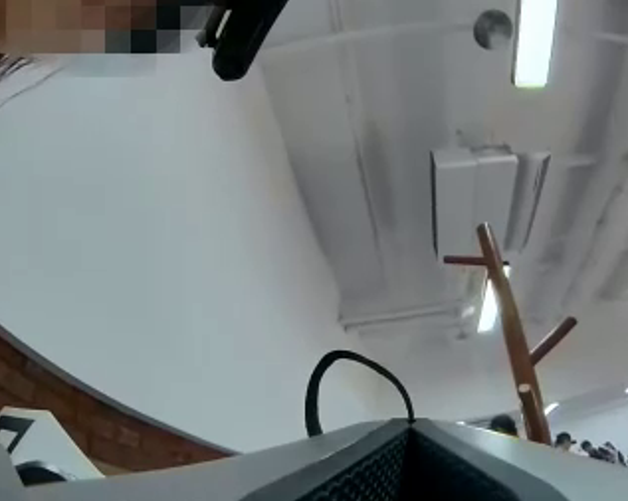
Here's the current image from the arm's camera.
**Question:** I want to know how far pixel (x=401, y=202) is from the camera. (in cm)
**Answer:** 241.2 cm

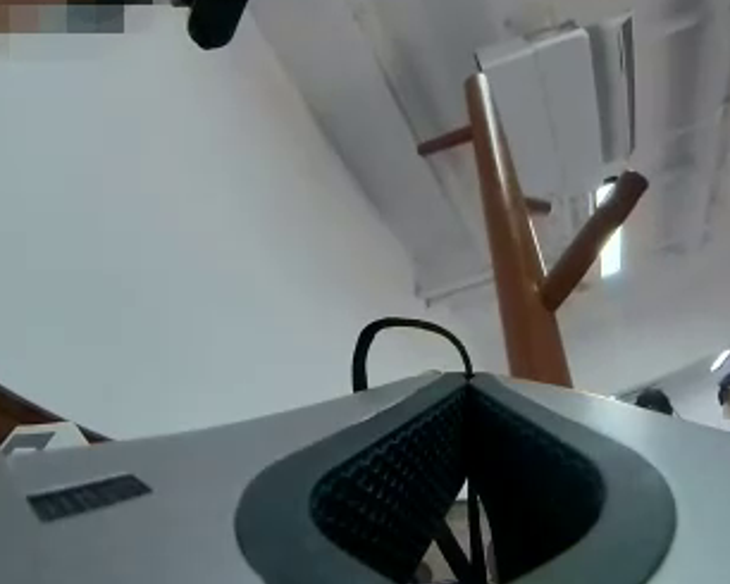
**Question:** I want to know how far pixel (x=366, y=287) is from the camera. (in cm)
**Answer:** 209.1 cm

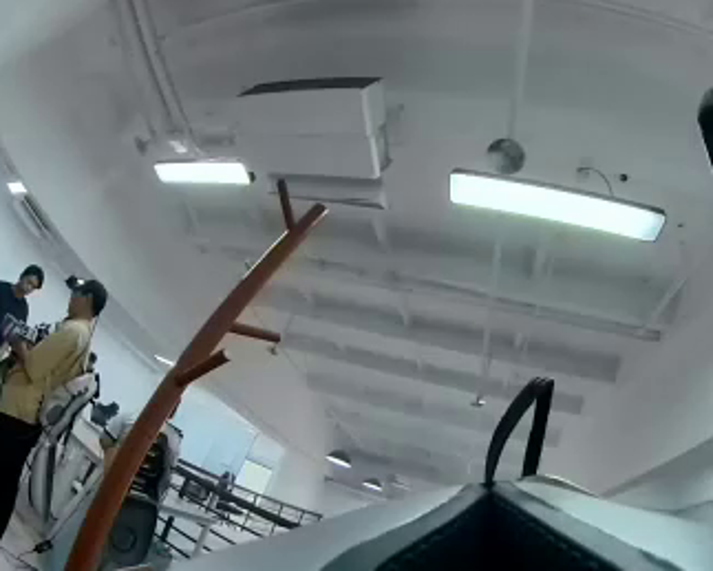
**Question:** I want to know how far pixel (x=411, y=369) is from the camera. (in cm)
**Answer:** 470.4 cm

